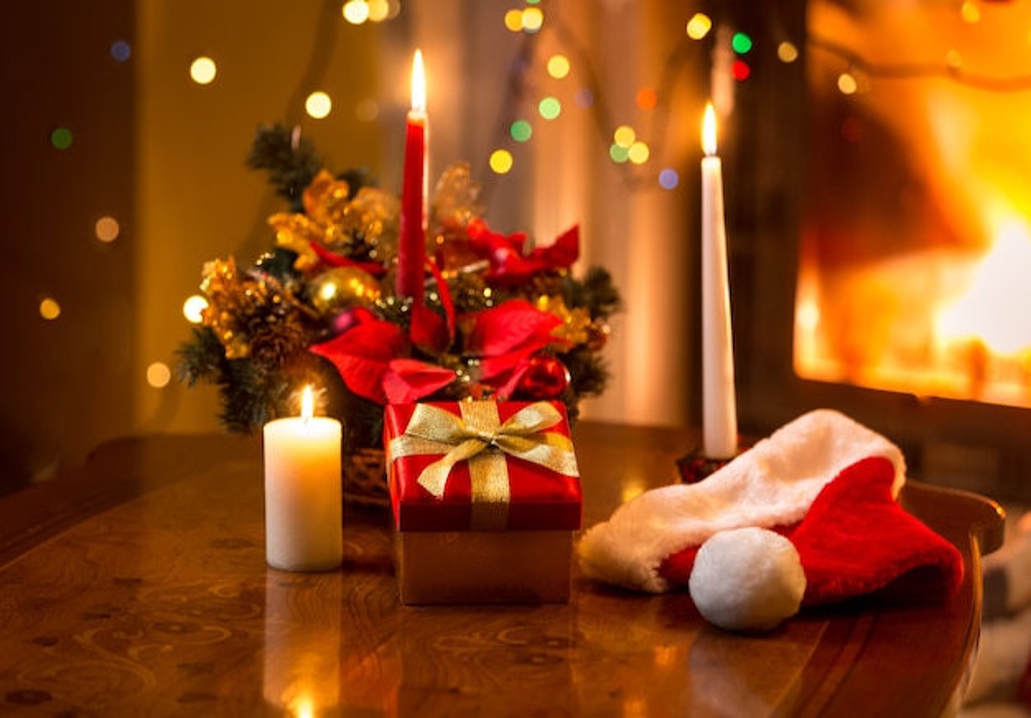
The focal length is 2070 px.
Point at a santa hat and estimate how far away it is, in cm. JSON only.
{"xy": [776, 529], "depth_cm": 133.5}
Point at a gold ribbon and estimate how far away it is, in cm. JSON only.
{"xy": [485, 450], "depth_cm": 127.2}
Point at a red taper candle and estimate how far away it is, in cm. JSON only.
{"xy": [415, 191], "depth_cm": 141.9}
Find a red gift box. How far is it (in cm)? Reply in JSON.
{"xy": [483, 501], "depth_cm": 123.8}
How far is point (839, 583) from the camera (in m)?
1.237
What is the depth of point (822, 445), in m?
1.412
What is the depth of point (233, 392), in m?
1.454
